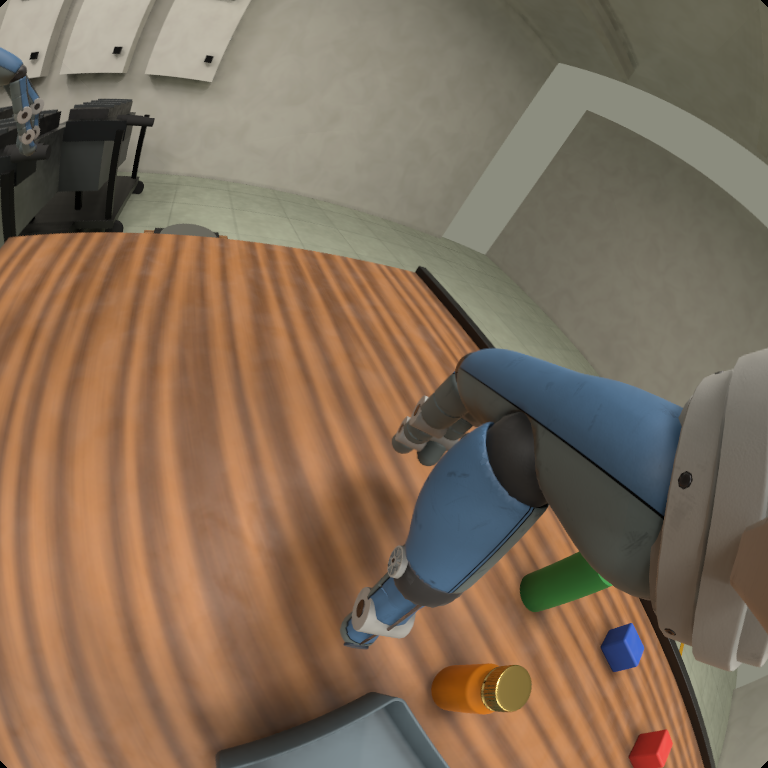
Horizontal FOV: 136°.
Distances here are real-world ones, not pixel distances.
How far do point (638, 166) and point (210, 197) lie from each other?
6681 mm

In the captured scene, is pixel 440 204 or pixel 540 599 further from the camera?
pixel 440 204

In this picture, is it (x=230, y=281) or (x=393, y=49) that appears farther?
(x=393, y=49)

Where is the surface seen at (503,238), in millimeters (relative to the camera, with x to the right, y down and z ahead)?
(2550, -3105, 6128)

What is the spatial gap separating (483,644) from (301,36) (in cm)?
451.2

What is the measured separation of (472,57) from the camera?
2708 millimetres

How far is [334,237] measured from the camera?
312.7 centimetres

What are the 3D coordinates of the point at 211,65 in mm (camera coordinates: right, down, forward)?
(-1703, -3144, 1747)

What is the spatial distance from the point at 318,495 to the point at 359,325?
343 millimetres

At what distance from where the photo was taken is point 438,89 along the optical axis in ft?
10.05

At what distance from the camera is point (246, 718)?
0.464 feet

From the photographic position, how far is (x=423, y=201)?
15.141ft

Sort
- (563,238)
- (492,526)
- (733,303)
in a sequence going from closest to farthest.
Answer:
(492,526)
(733,303)
(563,238)

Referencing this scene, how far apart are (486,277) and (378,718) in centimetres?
552.5

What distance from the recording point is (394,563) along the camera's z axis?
135 mm

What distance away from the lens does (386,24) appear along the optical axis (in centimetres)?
209.6

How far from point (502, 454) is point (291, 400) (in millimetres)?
330

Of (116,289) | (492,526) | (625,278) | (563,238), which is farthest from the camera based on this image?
(563,238)

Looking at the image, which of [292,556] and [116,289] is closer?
[292,556]

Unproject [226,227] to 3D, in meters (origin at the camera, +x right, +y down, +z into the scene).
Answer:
(-1.338, -1.330, 2.312)

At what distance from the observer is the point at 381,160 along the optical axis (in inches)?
148.07

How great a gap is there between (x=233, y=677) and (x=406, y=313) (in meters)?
0.69

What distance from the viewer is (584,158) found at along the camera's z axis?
171.62 inches
